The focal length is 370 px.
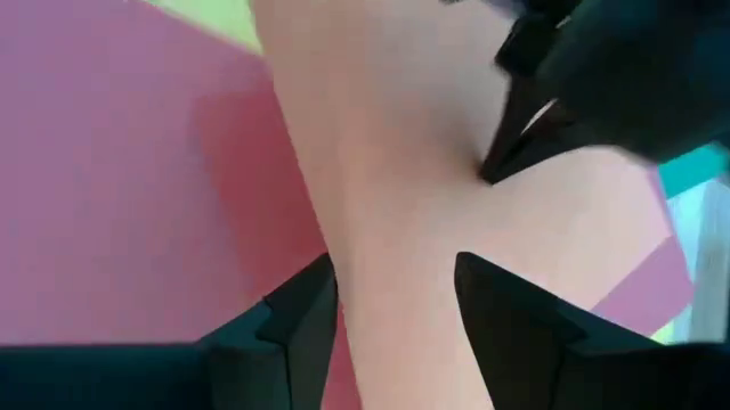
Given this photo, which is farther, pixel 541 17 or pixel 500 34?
pixel 500 34

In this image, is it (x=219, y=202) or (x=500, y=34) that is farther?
(x=500, y=34)

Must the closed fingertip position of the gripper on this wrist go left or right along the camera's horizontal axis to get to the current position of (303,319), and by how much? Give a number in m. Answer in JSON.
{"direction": "left", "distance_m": 0.021}

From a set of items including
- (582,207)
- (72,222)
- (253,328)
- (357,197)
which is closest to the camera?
(253,328)

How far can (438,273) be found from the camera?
0.194 meters

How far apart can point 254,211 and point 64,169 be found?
0.231ft

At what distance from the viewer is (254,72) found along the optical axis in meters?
0.166

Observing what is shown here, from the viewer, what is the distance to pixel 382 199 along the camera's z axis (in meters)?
0.186

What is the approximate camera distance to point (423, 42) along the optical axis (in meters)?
0.205

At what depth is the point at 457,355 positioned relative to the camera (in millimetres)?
195

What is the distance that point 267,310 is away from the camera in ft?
0.222

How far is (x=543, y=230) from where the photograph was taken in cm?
22.9

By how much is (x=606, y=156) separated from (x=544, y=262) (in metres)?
0.100

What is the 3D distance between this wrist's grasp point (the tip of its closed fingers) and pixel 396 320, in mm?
83

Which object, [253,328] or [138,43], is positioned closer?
[253,328]

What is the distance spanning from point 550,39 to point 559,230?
0.123 metres

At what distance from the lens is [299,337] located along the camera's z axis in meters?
0.063

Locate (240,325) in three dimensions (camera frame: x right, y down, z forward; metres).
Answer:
(-0.022, 0.020, 0.062)

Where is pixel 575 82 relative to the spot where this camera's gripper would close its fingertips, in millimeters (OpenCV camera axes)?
(53, -57, 1)

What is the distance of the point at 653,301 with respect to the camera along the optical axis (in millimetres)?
270

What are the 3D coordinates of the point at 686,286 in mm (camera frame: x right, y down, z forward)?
(254, 62, 291)

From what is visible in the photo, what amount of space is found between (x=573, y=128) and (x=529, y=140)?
22 mm

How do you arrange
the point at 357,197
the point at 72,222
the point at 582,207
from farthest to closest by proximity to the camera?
the point at 582,207
the point at 357,197
the point at 72,222

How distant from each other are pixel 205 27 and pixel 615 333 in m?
0.178

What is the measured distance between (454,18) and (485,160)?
8.6 cm

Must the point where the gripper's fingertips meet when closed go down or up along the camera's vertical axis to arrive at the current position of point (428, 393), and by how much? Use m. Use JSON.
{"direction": "down", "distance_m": 0.076}

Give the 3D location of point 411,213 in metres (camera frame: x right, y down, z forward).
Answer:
(0.022, 0.003, 0.191)
